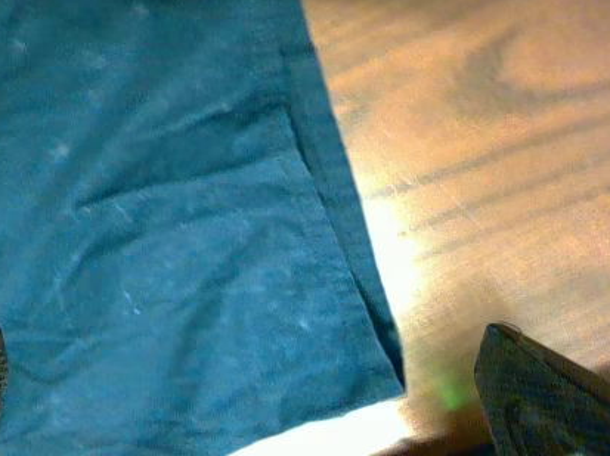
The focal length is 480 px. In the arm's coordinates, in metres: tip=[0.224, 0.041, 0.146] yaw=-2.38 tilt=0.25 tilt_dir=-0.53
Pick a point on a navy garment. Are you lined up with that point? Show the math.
Navy garment: at (61, 173)
Going straight down, the gripper lands at: (262, 199)
Gap right in the picture ≈ -0.102 m
Gap up in the picture ≈ 0.013 m
Picture right, in the arm's axes = (cos(yaw), sin(yaw)) = (cos(-2.38), sin(-2.38)) = (-0.724, -0.690)
Picture up, in the arm's axes = (-sin(yaw), cos(yaw)) = (0.690, -0.724)
Move = gap right × picture right + gap up × picture up = -0.102 × (-0.724, -0.690) + 0.013 × (0.690, -0.724) = (0.083, 0.061) m
Target = tip + move = (0.224, 0.041) + (0.083, 0.061) = (0.307, 0.102) m
Length of the move = √(0.083² + 0.061²) = 0.103 m
Lined up (within 0.02 m)? 0.103 ≥ 0.02, so no
